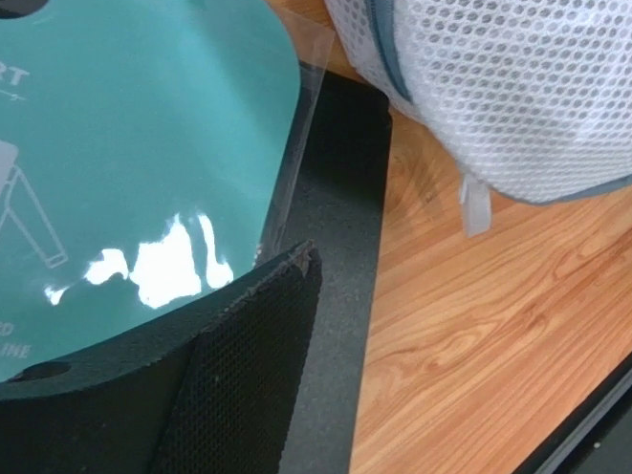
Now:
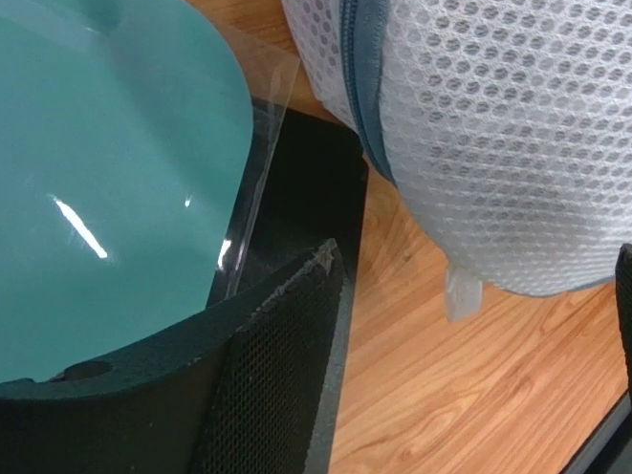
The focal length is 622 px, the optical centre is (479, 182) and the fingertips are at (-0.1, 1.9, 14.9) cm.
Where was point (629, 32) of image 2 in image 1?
out of view
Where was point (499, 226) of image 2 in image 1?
[490, 129]
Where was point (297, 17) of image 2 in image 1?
out of view
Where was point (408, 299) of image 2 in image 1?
[432, 233]
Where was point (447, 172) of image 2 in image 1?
[446, 82]
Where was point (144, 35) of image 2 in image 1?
[222, 14]
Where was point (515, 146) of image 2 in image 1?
[494, 60]
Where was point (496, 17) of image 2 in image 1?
out of view
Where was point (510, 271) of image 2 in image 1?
[504, 171]
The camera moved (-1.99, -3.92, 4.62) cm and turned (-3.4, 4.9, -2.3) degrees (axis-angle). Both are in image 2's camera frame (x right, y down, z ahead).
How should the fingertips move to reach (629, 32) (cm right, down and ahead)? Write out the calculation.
Match in image 1: out of view, so can't triangulate
Estimated depth ≈ 13.8 cm
Right of the camera = (x − centre x) × depth ÷ focal length = (629 − 479) × 13.8 ÷ 622 = 3.3 cm
Down from the camera = (y − centre y) × depth ÷ focal length = (32 − 182) × 13.8 ÷ 622 = -3.3 cm
Offset = (right, down, depth) − fingertips = (3.3, -3.3, 13.8) − (-0.1, 1.9, 14.9) = (3.4, -5.2, -1.1) cm
Between the fingers? no
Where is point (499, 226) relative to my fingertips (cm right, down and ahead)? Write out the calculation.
Match in image 1: (490, 129)
Lens distortion: small
Without the rotation = (490, 129) rotated by (3.4, -4.9, 2.3) degrees = (440, 91)
Parallax in y = 91 − 226 = -135 px
Pixels from centre = 91 − 182 = -91 px
Depth = (focal length × move down − pixels from centre × move ahead) ÷ parallax = (622 × (-3.92) − (-91) × 4.62) ÷ (-135) = (-2438.24 − (-420.42)) ÷ (-135) = -2017.82 ÷ (-135) = 14.9 cm
Right of the camera = (x − centre x) × depth ÷ focal length = (499 − 479) × 14.9 ÷ 622 = 0.5 cm
Down from the camera = (y − centre y) × depth ÷ focal length = (226 − 182) × 14.9 ÷ 622 = 1.1 cm
Offset = (right, down, depth) − fingertips = (0.5, 1.1, 14.9) − (-0.1, 1.9, 14.9) = (0.6, -0.8, 0.0) cm
Between the fingers? maybe
